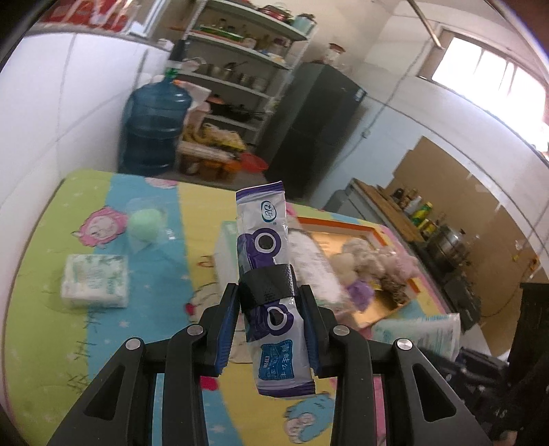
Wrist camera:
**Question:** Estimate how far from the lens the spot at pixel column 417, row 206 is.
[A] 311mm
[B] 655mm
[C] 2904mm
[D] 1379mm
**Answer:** [D] 1379mm

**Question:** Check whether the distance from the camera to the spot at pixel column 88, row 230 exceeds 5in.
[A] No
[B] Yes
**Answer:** [B] Yes

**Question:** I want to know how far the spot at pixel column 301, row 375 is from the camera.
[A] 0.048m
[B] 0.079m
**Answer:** [B] 0.079m

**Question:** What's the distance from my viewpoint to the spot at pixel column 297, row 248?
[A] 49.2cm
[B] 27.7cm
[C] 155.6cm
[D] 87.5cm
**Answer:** [B] 27.7cm

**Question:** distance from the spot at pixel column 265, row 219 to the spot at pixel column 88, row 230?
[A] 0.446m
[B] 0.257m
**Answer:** [B] 0.257m

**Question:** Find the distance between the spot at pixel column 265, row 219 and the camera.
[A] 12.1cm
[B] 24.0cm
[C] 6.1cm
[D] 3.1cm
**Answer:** [A] 12.1cm

